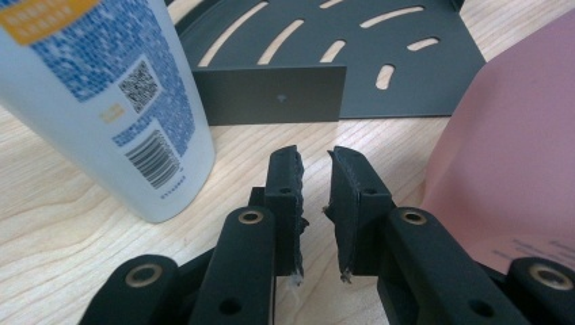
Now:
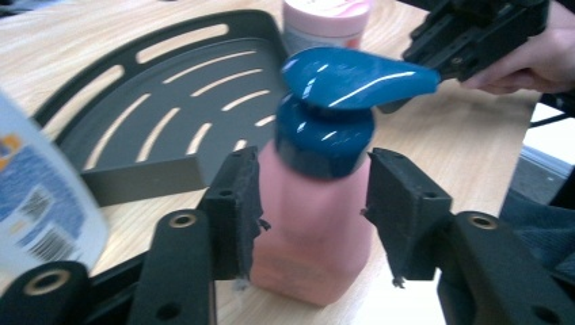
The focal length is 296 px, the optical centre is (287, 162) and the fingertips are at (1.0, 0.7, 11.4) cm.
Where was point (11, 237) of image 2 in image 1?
[108, 126]
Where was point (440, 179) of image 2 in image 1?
out of view
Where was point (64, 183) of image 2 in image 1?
[174, 70]
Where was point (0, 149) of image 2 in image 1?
out of view
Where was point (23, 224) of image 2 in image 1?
[123, 110]
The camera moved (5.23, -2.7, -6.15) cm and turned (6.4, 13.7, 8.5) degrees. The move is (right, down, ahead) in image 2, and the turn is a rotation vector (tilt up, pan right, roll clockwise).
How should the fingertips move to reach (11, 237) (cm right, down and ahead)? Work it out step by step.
In image 1: (108, 126)
Lens distortion: small
With the camera's turn undone = (108, 126) rotated by (-6.4, -13.7, -8.5) degrees = (-8, 194)
Disparity in y = 194 − 237 = -43 px
Pixels from centre = 194 − 162 = 32 px
Depth = (focal length × move down − pixels from centre × move ahead) / disparity = (296 × (-2.7) − 32 × (-6.15)) / (-43) = (-799.2 − (-196.8)) / (-43) = -602.4 / (-43) = 14.0 cm
Right of the camera ≈ -13.2 cm
Down from the camera ≈ 3.6 cm
Offset = (right, down, depth) − fingertips = (-13.2, 3.6, 14.0) − (1.0, 0.7, 11.4) = (-14.2, 2.9, 2.6) cm
Between the fingers? no
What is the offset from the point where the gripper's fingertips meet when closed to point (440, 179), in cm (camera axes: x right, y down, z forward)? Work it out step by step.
In image 1: out of view, so can't triangulate
Estimated depth ≈ 25.8 cm
Right of the camera = (x − centre x) × depth / focal length = (440 − 287) × 25.8 / 296 = 13.3 cm
Down from the camera = (y − centre y) × depth / focal length = (179 − 162) × 25.8 / 296 = 1.5 cm
Offset = (right, down, depth) − fingertips = (13.3, 1.5, 25.8) − (1.0, 0.7, 11.4) = (12.3, 0.8, 14.4) cm
Between the fingers? no
